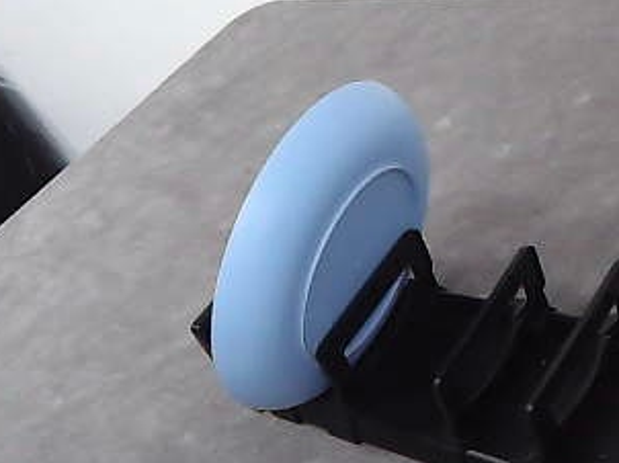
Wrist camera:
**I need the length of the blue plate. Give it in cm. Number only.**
18.2

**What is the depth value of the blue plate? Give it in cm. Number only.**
46.8

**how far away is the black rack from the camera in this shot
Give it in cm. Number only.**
47.8

